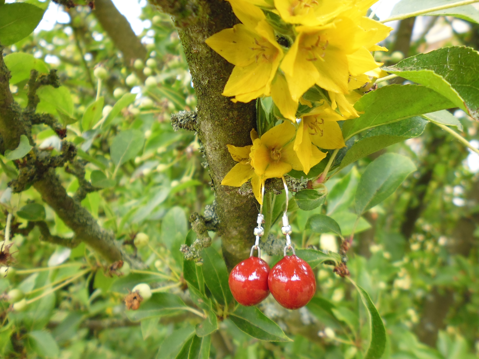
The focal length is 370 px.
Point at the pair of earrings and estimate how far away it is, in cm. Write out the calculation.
Pixel: (275, 279)
Edge pixels: (276, 301), (283, 177)
Apparent size = sqrt((283 - 276)^2 + (301 - 177)^2) = 124 px
Actual size ≈ 3.8 cm
Distance = focal length * actual size / apparent size = 370 * 3.8 / 124 = 11.3 cm
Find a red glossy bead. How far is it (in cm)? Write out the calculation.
Pixel: (292, 282)
Edge pixels: (288, 255), (296, 308)
Apparent size = sqrt((296 - 288)^2 + (308 - 255)^2) = 54 px
Actual size ≈ 1.6 cm
Distance = focal length * actual size / apparent size = 370 * 1.6 / 54 = 11.0 cm
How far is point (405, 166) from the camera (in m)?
0.16
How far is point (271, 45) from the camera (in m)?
0.10
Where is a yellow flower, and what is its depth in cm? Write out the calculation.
Pixel: (248, 59)
Edge pixels: (243, 24), (254, 98)
Apparent size = sqrt((254 - 243)^2 + (98 - 24)^2) = 75 px
Actual size ≈ 2.0 cm
Distance = focal length * actual size / apparent size = 370 * 2.0 / 75 = 9.9 cm
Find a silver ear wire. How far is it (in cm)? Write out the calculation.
Pixel: (286, 221)
Edge pixels: (283, 176), (285, 255)
Apparent size = sqrt((285 - 283)^2 + (255 - 176)^2) = 79 px
Actual size ≈ 2.5 cm
Distance = focal length * actual size / apparent size = 370 * 2.5 / 79 = 11.7 cm
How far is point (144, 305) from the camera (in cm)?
16.6
